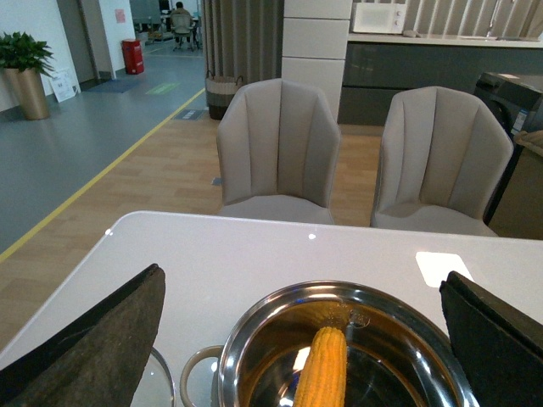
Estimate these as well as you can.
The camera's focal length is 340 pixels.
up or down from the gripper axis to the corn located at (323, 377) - down
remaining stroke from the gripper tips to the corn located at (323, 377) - 12.5cm
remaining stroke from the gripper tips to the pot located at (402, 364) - 16.6cm
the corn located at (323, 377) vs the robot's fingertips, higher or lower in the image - lower
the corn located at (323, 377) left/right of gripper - right
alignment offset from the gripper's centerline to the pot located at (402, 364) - 14.2cm right, 27.7cm down
